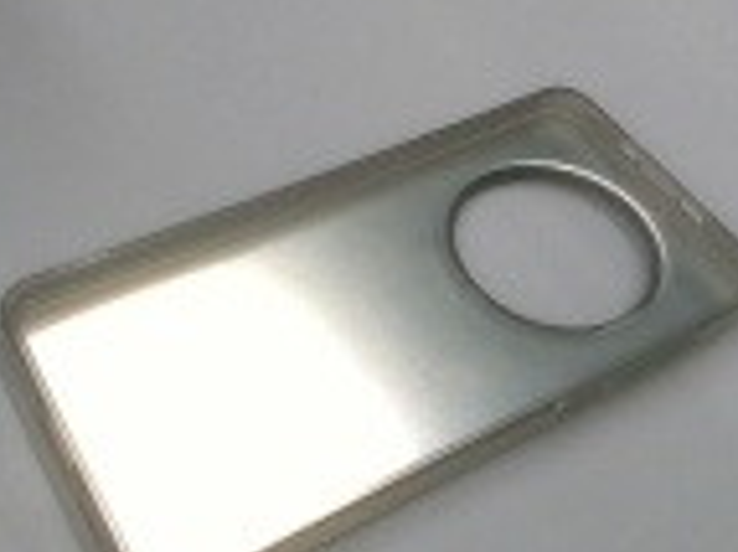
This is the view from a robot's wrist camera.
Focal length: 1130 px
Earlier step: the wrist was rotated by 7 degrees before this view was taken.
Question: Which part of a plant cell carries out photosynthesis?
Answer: The chloroplast

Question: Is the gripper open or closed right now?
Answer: Can't tell, no gripper visible

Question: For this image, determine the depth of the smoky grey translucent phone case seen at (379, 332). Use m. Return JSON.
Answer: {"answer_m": 0.258}

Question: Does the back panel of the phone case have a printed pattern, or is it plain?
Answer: Plain and smooth

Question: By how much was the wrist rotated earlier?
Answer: The wrist was rotated by 7 degrees.

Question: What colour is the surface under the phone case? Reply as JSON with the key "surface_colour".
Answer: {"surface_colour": "light grey"}

